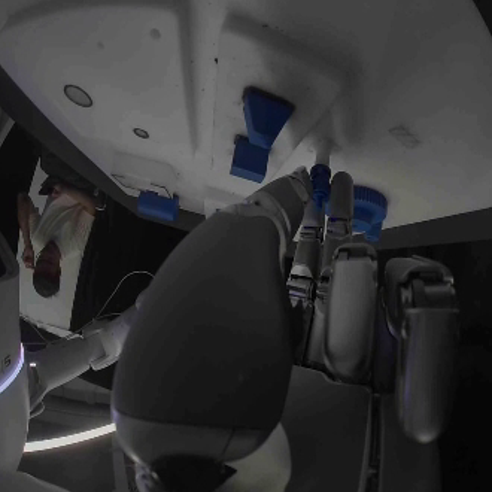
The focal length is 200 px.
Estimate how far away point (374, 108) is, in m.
0.084
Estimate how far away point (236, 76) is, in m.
0.075
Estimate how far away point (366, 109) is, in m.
0.086
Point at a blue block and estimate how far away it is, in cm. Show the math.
Location: (266, 114)
Edge pixels: (243, 109), (281, 128)
Size in the image = √((281 − 243)² + (128 − 109)²) = 42 px
True size ≈ 1.8 cm
Distance from the camera = focal length × true size / size in the image = 200 × 1.8 / 42 = 8.6 cm
